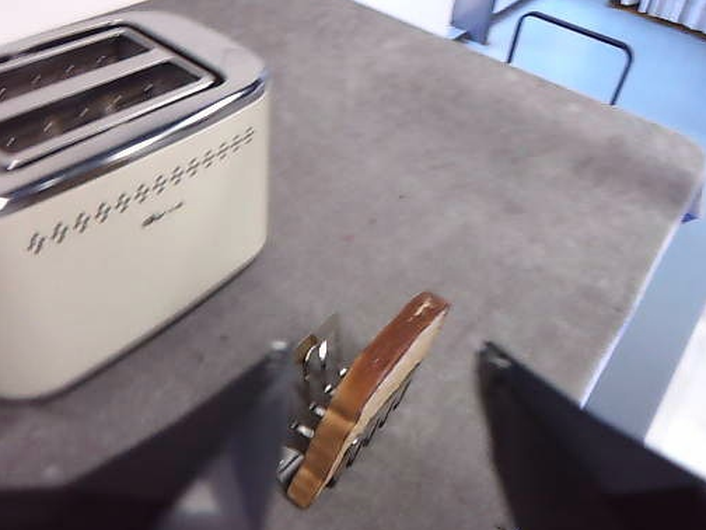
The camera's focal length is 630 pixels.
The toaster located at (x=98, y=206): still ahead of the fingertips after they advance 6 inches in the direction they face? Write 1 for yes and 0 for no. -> 1
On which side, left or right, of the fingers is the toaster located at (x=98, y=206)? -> left
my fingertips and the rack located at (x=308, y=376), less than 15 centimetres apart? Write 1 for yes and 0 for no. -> 0
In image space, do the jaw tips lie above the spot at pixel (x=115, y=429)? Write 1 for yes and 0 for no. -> 1
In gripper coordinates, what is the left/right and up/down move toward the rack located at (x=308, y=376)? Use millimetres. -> left 59 millimetres, down 196 millimetres
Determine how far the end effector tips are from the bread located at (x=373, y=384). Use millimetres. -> approx. 192 millimetres
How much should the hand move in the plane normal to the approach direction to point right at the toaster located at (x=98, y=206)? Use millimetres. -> left 168 millimetres, down 42 millimetres
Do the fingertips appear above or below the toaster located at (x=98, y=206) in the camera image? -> below
